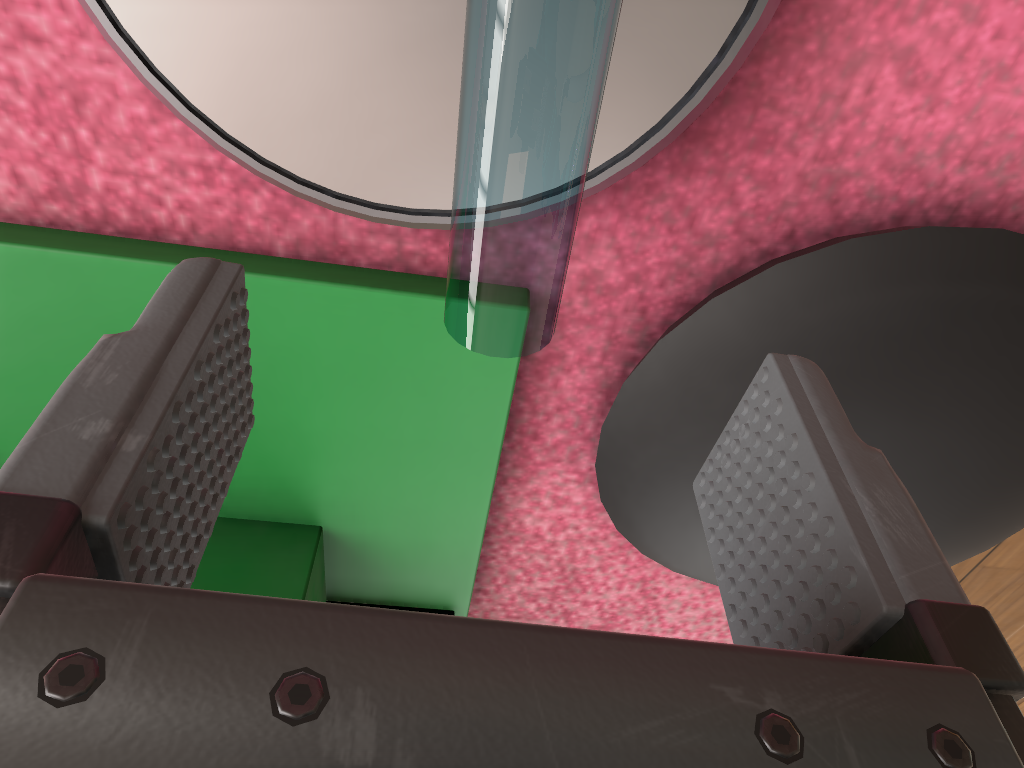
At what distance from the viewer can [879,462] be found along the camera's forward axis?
10.7 centimetres

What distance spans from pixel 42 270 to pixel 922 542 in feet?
1.132

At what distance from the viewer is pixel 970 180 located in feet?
0.978

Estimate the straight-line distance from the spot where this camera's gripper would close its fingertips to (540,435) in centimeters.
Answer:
27.2

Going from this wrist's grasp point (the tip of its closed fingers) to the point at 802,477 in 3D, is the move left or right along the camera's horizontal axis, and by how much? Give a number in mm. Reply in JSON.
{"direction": "right", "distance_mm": 47}

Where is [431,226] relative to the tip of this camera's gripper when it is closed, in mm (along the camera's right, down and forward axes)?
(-30, -63, 143)

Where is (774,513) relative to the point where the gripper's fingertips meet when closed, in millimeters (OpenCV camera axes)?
(46, 21, -16)

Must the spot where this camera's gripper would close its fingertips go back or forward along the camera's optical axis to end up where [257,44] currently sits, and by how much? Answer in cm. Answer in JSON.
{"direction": "forward", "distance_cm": 9.5}

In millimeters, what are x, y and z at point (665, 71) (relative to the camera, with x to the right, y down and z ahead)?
(51, -104, 232)

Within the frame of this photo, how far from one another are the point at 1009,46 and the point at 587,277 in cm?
18.3

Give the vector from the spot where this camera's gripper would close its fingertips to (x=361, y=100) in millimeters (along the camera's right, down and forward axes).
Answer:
(-49, -98, 107)

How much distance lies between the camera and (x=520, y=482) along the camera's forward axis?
1.406ft

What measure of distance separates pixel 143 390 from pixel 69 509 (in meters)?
0.019

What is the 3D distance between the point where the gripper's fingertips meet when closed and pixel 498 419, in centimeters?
23.7

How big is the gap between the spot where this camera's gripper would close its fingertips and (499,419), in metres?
0.237

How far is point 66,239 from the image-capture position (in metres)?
0.306

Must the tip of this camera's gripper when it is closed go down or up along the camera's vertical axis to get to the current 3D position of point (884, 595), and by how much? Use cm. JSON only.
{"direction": "down", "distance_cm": 2.6}

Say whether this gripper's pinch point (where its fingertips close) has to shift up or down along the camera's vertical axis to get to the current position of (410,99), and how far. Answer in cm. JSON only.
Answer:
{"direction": "up", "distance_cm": 9.8}

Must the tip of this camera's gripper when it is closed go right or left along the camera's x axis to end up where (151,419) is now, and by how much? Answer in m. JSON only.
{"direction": "left", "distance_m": 0.042}

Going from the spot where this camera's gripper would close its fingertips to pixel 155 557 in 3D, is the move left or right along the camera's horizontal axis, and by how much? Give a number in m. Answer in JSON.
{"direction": "left", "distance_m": 0.044}
